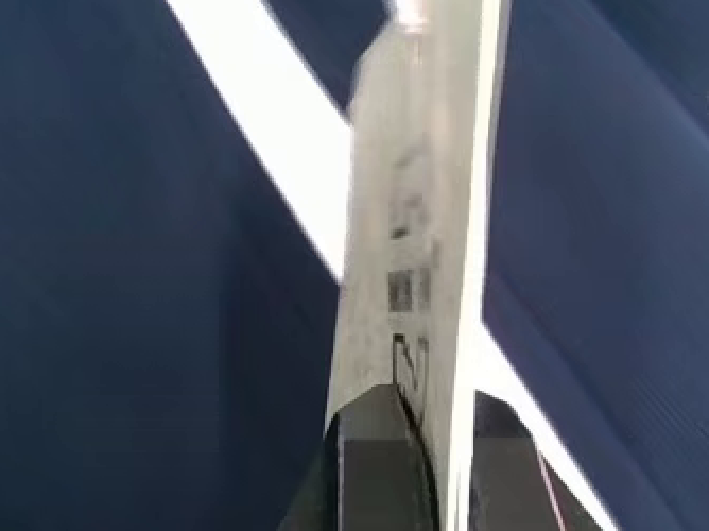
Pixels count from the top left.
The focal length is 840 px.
- What's the z-distance of the surface at <414, 523> from the camera? Round it. Tell me briefly.
- 7 cm, roughly.
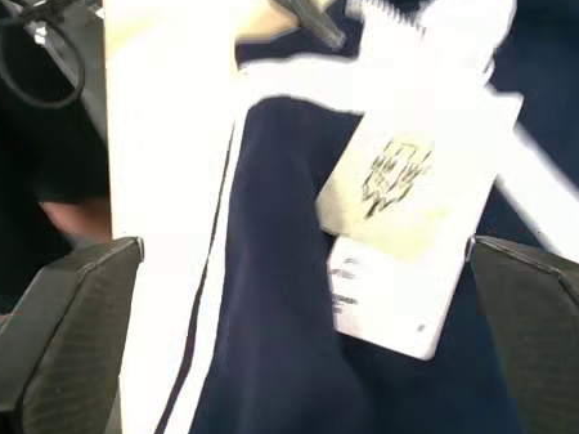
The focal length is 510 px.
- What's the z-distance of the tag at <399, 180> from the camera? Round it. Tell me briefly.
- 21 cm, roughly.
